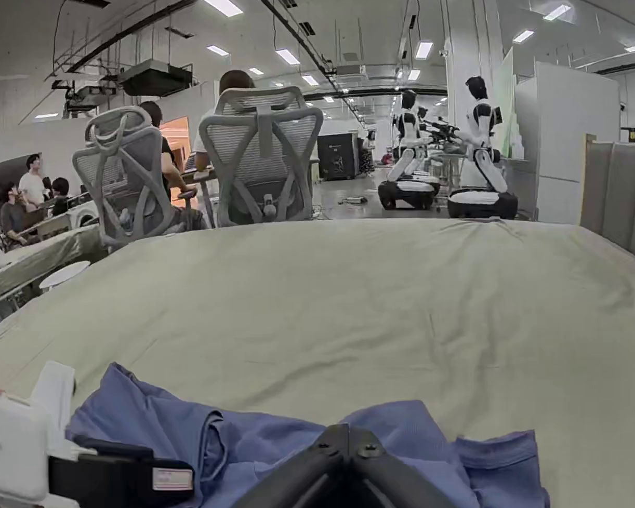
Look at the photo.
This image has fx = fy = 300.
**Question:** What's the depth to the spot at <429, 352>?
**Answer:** Approx. 0.33 m.

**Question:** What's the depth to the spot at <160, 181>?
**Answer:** Approx. 1.43 m.

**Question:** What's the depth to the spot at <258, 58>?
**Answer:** Approx. 6.64 m.

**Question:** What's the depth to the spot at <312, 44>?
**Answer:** Approx. 6.74 m.

